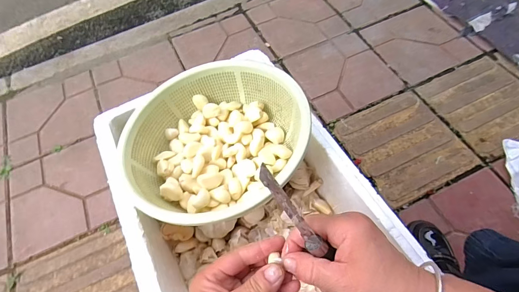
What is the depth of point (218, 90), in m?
0.393
